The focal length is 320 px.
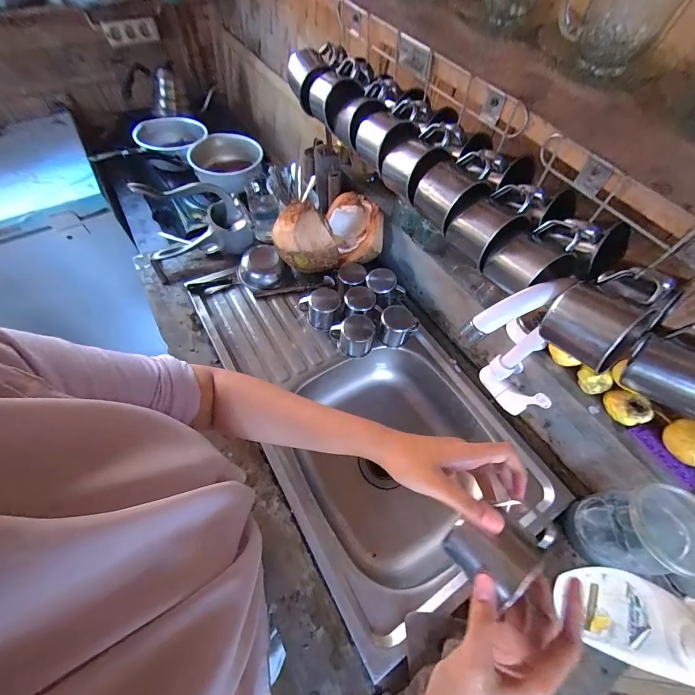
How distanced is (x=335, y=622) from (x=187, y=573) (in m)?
0.34

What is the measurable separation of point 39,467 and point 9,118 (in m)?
1.81

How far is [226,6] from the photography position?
3.726ft

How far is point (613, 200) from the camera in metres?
0.29

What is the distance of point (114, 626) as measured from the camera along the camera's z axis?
0.16 metres

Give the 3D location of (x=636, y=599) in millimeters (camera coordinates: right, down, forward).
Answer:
(322, 280, 356)

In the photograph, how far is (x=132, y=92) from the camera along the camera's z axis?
1.17 m

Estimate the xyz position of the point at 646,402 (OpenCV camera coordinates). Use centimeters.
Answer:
(42.9, 8.0, 45.9)

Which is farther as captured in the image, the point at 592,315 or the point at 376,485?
the point at 376,485

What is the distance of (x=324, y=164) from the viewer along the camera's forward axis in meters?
0.76

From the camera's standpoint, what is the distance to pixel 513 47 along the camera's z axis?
1.201 feet

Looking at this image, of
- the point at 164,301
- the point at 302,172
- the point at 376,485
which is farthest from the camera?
the point at 302,172

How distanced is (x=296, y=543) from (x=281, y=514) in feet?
0.15

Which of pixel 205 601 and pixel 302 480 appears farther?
pixel 302 480

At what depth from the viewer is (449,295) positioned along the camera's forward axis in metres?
0.65

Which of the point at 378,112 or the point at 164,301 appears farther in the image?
the point at 164,301

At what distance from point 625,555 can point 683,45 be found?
24.33 inches

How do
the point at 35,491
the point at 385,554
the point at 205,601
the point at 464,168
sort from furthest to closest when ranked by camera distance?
the point at 385,554, the point at 464,168, the point at 205,601, the point at 35,491

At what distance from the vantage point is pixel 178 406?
0.32 m

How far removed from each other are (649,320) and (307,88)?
556mm

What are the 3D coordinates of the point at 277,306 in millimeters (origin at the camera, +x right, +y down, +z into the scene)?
(-161, -95, 736)

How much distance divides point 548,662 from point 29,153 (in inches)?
67.50

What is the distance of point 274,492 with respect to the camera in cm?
51.1
